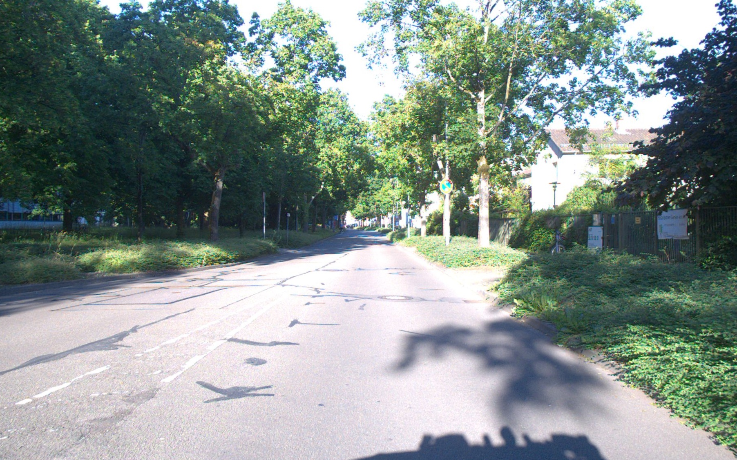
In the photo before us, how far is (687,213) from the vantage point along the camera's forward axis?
1640 centimetres

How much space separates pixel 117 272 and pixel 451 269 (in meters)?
10.9

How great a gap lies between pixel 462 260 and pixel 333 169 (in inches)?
1834

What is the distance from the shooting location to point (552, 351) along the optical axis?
27.0ft

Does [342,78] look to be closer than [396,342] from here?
No

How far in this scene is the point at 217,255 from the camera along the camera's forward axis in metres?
26.1

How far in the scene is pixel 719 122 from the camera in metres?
14.6

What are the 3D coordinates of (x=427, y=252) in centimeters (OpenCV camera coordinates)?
(272, 97, 3011)

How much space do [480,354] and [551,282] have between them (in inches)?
190

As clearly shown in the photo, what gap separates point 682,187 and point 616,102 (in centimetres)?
938

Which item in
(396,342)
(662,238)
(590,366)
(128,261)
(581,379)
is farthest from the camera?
(128,261)

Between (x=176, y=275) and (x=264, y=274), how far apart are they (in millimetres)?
2876

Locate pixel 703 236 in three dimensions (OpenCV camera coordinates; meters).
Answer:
(8.22, 0.14, 16.05)

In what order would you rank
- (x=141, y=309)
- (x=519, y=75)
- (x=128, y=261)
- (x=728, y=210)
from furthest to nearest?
(x=519, y=75) > (x=128, y=261) > (x=728, y=210) > (x=141, y=309)

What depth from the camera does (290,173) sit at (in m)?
46.4

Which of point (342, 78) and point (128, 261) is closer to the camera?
point (128, 261)

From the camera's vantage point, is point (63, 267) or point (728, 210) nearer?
point (728, 210)

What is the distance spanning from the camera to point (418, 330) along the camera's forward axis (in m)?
9.81

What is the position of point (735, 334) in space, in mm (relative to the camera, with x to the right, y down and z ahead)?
(2985, 808, 5333)

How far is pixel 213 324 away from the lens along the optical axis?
32.2 feet

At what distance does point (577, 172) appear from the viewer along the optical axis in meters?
45.3

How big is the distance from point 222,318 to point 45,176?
78.5ft

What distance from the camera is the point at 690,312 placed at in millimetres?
6746
